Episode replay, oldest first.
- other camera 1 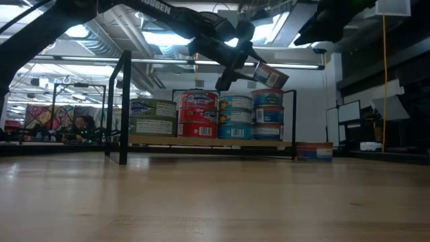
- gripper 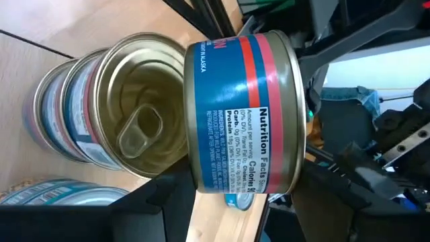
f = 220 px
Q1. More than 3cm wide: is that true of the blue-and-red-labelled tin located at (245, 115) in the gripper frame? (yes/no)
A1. yes

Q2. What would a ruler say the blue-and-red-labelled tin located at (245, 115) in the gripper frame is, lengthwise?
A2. 6.7cm

